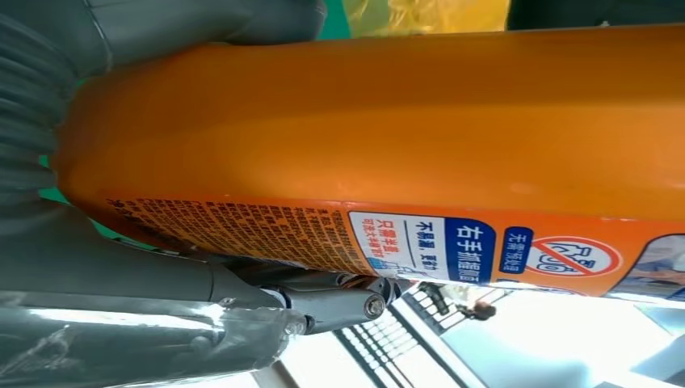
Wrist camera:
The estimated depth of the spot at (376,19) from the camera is 31 cm.
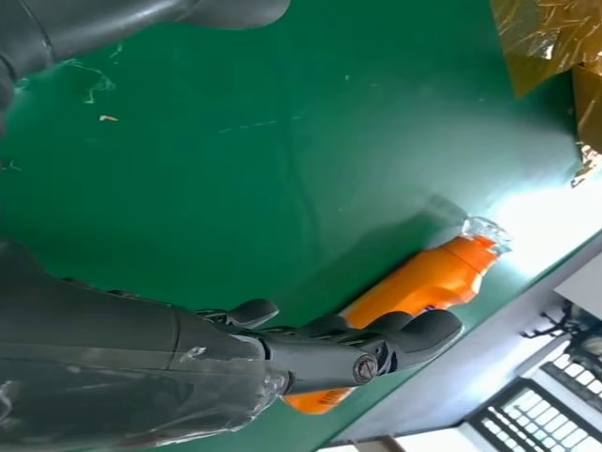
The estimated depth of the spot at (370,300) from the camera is 37 cm.
